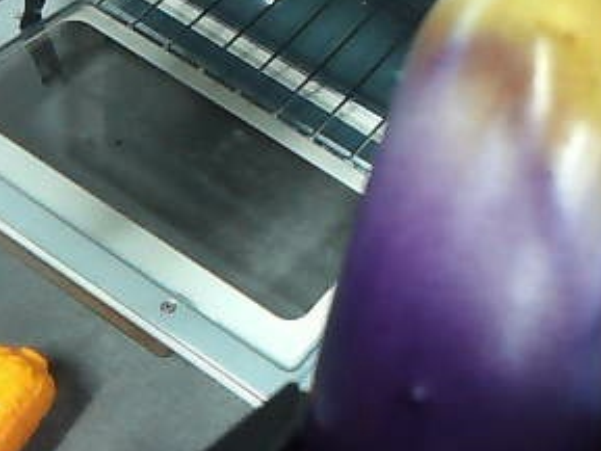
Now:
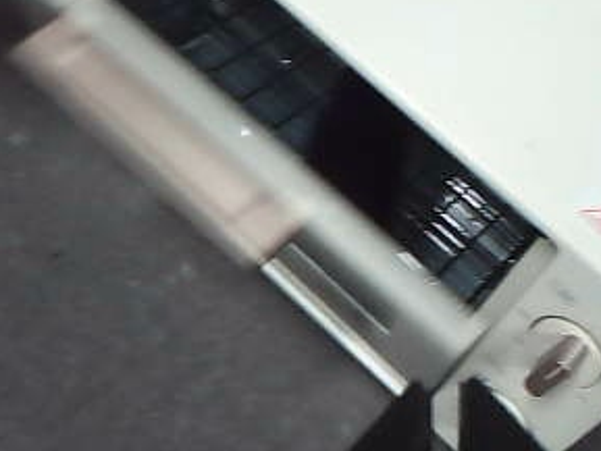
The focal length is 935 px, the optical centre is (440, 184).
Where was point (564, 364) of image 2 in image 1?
hidden
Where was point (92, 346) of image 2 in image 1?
[163, 217]
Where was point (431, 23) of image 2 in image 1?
out of view
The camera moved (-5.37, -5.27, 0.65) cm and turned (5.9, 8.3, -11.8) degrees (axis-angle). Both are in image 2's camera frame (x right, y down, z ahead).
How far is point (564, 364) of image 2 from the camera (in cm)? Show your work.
Same point in image 1: hidden, so can't triangulate
Depth ≈ 38.5 cm
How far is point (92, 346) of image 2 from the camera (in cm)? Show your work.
Same point in image 1: (163, 217)
Lens distortion: small
Without the rotation = (163, 217) rotated by (-5.9, -8.3, 11.8) degrees = (-5, 242)
Disparity in y = 242 − 346 = -104 px
Pixels from centre = 242 − 184 = 58 px
Depth = (focal length × move down − pixels from centre × move ahead) / disparity = (935 × (-5.27) − 58 × 0.65) / (-104) = (-4927.45 − 37.7) / (-104) = -4965.15 / (-104) = 47.7 cm
